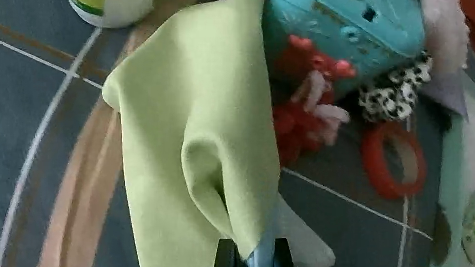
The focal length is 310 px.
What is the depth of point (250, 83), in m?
0.107
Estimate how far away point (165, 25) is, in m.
0.131
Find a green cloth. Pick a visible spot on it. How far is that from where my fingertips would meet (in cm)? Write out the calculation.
Where the fingertips would meet: pixel (248, 250), depth ≈ 13.1 cm
Green cloth: pixel (207, 195), depth ≈ 10.8 cm
Forward = object depth − fingertip depth = 10.8 − 13.1 = -2.3 cm
Right of the fingertips ≈ -1.5 cm
Down from the fingertips ≈ -2.6 cm
Total distance = √(forward² + right² + down²) = √((-2.3)² + (-1.5)² + (-2.6)²) = 3.8 cm
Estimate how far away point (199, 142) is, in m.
0.099
